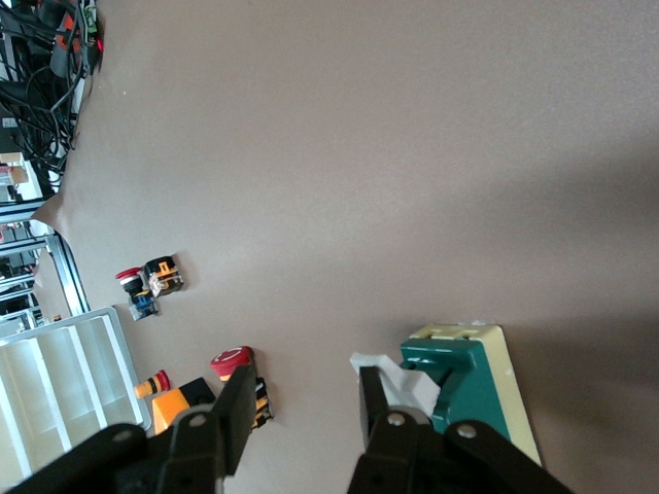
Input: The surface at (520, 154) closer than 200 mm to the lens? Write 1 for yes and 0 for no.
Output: 1
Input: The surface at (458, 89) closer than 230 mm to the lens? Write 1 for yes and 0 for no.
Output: 1
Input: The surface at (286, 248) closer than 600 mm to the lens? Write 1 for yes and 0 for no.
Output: 1
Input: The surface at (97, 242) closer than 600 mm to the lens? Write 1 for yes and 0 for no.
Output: 0
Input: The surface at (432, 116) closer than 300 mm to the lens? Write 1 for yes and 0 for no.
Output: 1
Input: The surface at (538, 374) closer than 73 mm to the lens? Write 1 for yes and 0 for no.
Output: 0
